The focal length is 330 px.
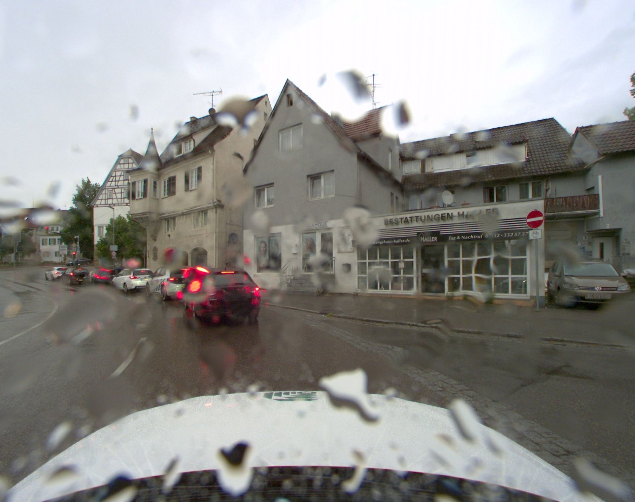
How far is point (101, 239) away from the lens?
4059 centimetres

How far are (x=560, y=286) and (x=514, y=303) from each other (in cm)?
237

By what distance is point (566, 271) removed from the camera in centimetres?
1345

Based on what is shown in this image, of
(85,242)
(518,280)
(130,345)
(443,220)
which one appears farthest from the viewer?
(85,242)

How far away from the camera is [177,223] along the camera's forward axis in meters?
24.4

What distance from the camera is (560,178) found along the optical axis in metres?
21.6

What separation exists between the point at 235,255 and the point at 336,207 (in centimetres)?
959

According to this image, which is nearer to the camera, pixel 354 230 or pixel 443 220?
pixel 443 220

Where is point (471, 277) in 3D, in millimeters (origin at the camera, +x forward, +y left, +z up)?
(13841, -6123, -1075)

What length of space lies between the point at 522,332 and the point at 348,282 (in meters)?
9.05

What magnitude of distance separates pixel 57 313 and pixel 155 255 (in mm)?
16164

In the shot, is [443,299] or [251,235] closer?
[443,299]

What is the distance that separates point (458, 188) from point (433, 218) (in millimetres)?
10664

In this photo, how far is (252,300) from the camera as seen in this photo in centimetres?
818

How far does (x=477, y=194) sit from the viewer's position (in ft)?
75.7

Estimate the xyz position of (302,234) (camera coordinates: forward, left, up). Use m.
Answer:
(18.01, 0.88, 0.85)

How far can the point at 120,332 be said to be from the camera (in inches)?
287

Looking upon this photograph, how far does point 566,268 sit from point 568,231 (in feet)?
32.8

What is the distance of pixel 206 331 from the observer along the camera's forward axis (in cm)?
766

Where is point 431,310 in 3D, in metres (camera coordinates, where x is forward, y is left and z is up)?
(10.71, -3.55, -1.87)

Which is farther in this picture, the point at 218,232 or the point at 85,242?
the point at 85,242

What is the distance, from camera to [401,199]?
23910 mm

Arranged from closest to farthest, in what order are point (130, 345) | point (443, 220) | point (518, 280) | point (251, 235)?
point (130, 345), point (518, 280), point (443, 220), point (251, 235)
